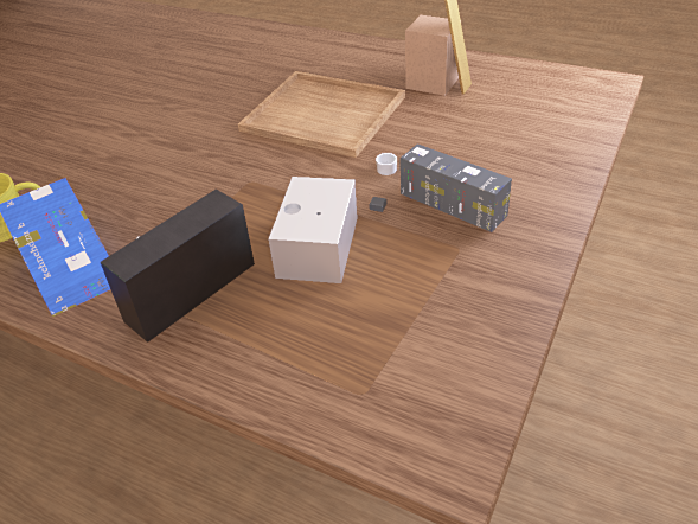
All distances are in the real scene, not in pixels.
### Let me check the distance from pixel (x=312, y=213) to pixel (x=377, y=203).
5.6 in

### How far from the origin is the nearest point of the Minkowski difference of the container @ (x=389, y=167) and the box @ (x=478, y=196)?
1.6 in

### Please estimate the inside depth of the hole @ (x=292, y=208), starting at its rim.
0.3 in

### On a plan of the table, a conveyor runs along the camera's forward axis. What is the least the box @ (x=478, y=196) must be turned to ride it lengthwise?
48 degrees

